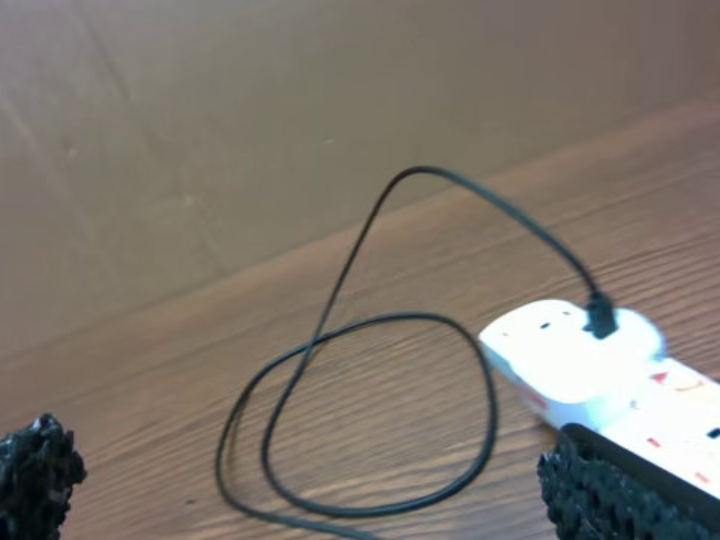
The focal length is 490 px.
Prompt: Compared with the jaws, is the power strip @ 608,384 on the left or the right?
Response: Right.

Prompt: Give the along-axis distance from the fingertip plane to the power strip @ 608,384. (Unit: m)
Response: Around 0.115 meters.

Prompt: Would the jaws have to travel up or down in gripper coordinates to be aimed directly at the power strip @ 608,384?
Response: Down.

